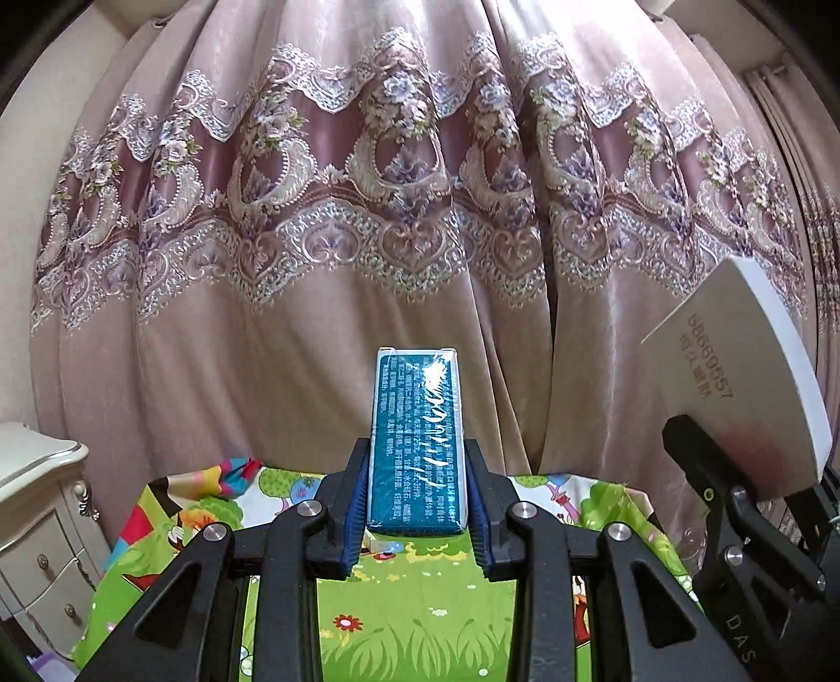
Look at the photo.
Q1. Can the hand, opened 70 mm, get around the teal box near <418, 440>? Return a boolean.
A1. True

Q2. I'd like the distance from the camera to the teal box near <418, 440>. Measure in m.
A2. 0.103

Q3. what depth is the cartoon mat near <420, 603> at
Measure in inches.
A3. 14.5

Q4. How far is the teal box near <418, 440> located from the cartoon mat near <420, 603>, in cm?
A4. 41.1

